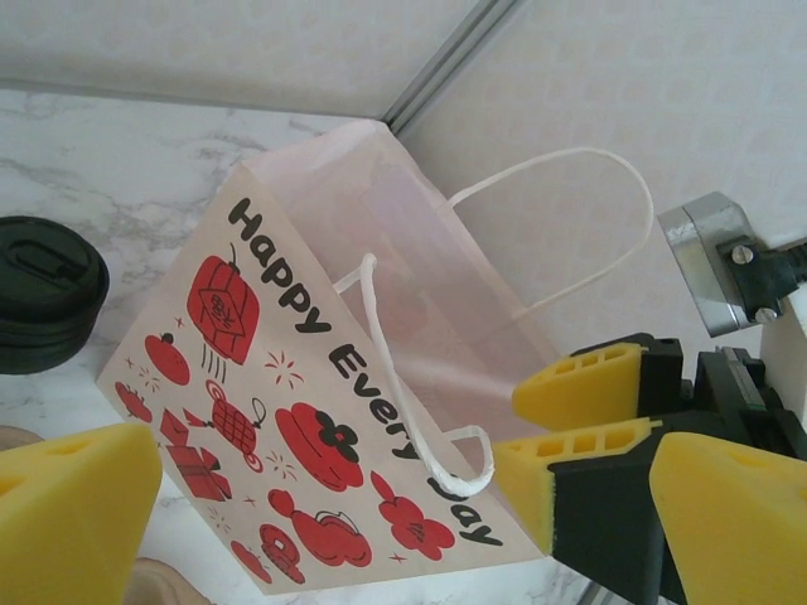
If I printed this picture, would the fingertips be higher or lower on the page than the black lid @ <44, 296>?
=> Lower.
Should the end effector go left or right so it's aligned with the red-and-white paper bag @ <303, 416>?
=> Left.
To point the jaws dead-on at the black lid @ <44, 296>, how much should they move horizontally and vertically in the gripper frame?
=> Left by 22.5 centimetres, down by 7.4 centimetres.
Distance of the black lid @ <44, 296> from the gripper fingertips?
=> 30.5 centimetres.
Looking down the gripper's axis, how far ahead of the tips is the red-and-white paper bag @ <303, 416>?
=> 11.6 centimetres.
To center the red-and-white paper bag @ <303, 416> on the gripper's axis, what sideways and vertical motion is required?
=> Left by 5.2 centimetres, down by 9.9 centimetres.
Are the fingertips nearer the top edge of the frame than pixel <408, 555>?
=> Yes.
